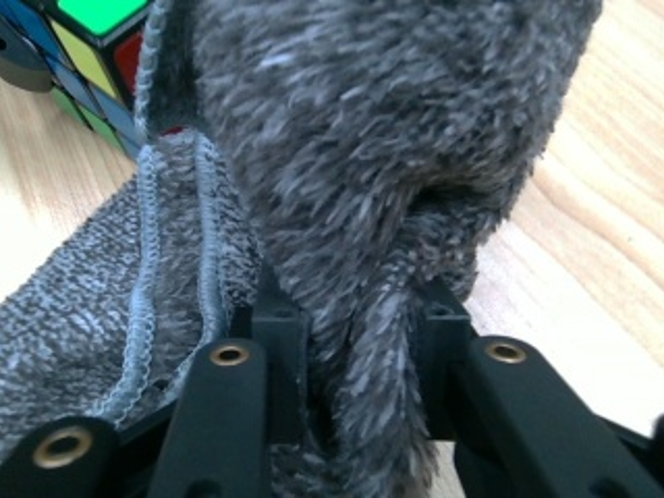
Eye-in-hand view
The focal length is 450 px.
How far into the scene is the spot at pixel [633, 268], counting from the camera? Measure in mm. Just the number.
Answer: 137
In terms of depth, which comes first from the camera: the spot at pixel [432, 164] or the spot at pixel [569, 218]?
Answer: spot at pixel [432, 164]
Camera distance of the spot at pixel [303, 405]? Measure in mm. Just the number.
Answer: 73
Checking: how far is the spot at pixel [432, 164] from the spot at pixel [303, 405]? Measure in mm. Just the number.
Answer: 43
